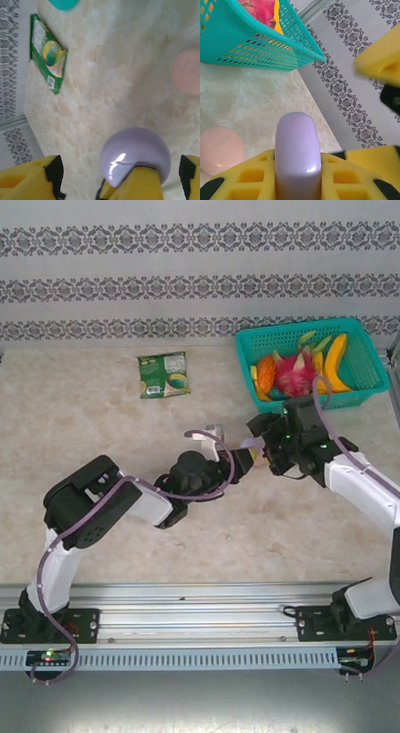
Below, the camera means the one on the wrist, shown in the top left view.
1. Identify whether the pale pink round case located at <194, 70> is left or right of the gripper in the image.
Right.
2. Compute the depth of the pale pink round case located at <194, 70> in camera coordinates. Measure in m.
Around 0.157 metres.
